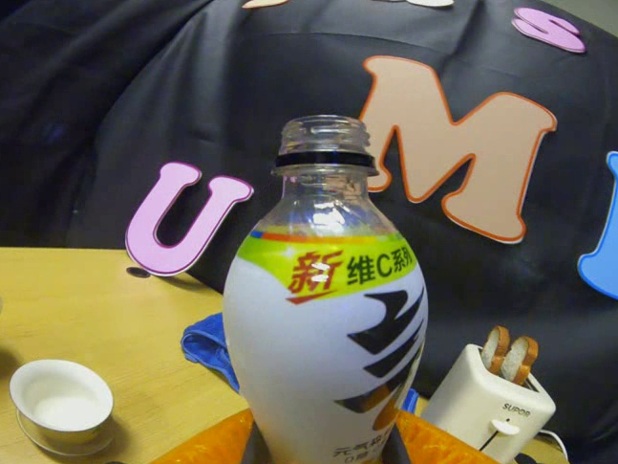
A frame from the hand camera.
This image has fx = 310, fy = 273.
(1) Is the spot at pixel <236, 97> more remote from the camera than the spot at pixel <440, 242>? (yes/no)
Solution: yes
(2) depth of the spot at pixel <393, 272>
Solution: Maybe 0.071 m.
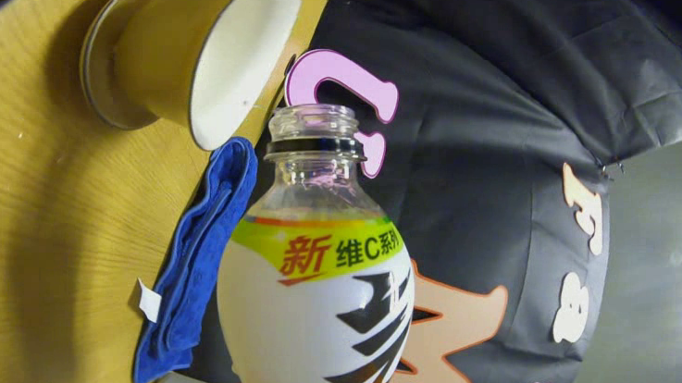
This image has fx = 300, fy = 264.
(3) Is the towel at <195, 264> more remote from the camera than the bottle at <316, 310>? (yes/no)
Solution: yes
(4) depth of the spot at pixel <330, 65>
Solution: Maybe 0.698 m.
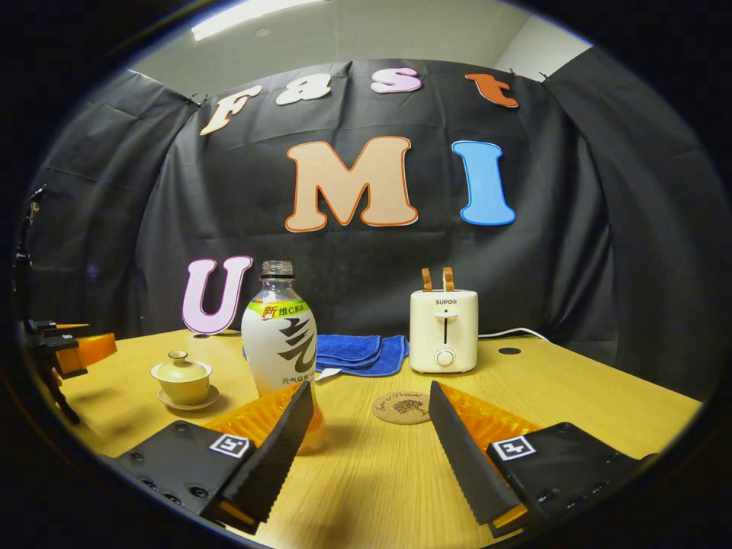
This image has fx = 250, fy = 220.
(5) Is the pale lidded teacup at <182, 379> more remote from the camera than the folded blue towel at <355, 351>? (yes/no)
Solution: no
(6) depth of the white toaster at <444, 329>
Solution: Maybe 0.405 m.
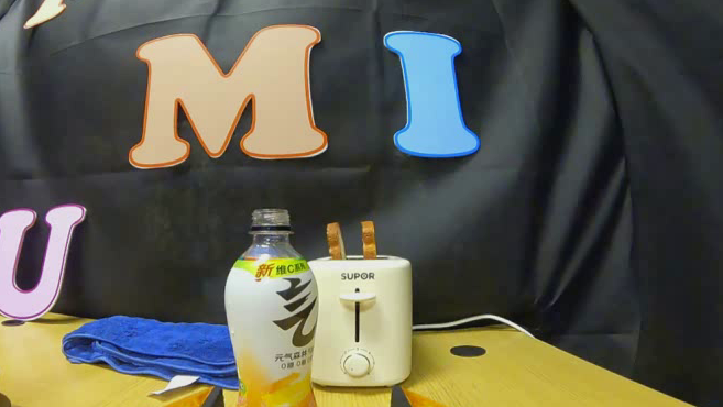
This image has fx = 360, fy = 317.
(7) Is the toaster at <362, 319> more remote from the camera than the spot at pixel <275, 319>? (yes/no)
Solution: yes
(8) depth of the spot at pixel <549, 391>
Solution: Maybe 0.322 m.
